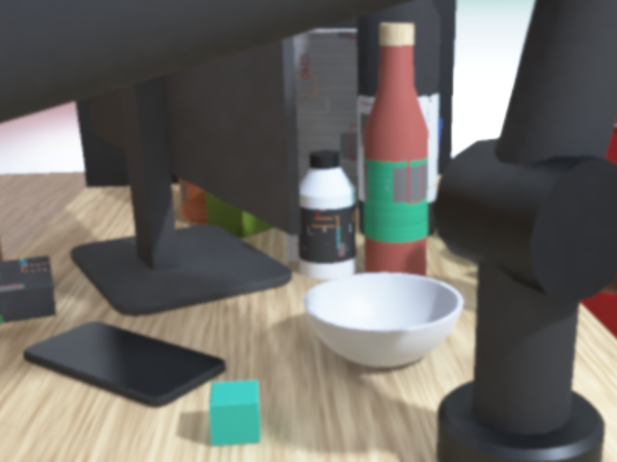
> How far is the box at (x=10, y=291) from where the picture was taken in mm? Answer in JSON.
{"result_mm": 659}
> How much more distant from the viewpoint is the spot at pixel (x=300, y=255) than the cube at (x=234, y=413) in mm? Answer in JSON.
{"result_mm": 298}
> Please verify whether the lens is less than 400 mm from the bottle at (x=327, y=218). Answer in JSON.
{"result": false}
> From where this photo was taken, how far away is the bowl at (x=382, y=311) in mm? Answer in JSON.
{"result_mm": 619}
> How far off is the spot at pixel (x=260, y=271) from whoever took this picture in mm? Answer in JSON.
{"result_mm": 742}
